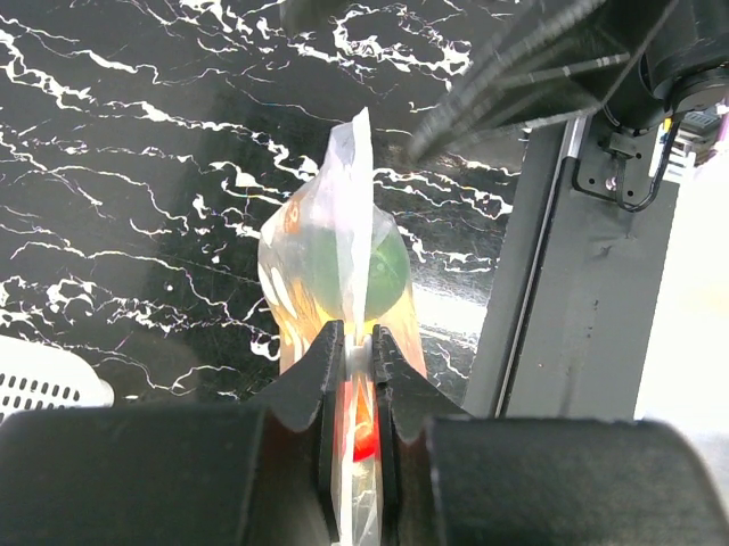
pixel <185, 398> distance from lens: 39.5 centimeters
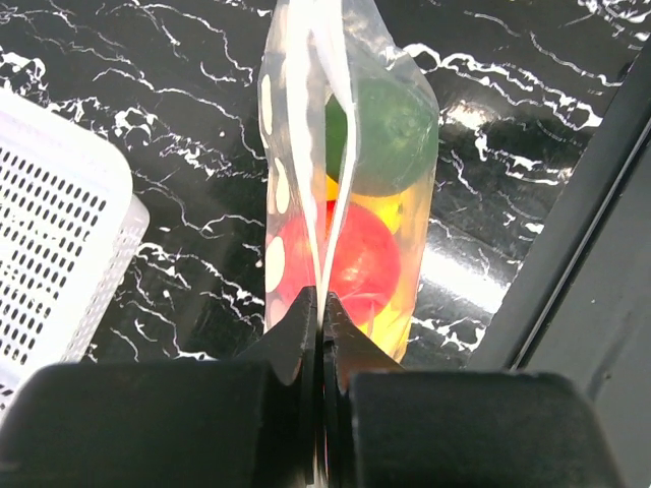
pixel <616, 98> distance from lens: 33.5 centimeters
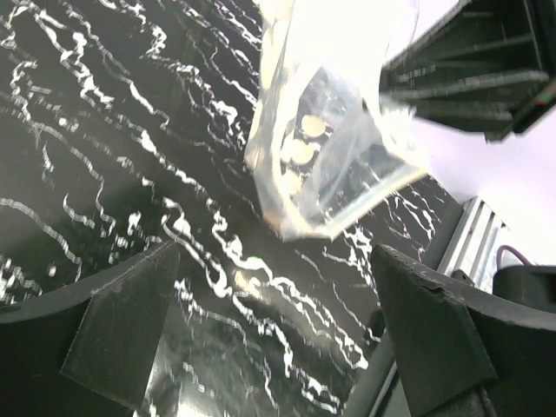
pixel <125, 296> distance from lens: 9.8 centimeters
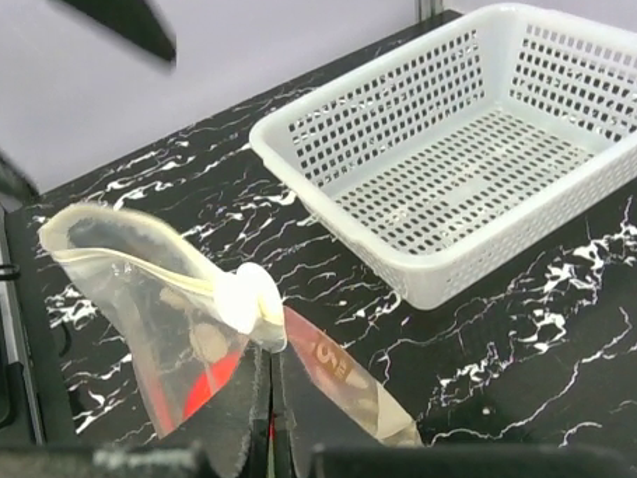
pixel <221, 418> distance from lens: 8.7 centimeters
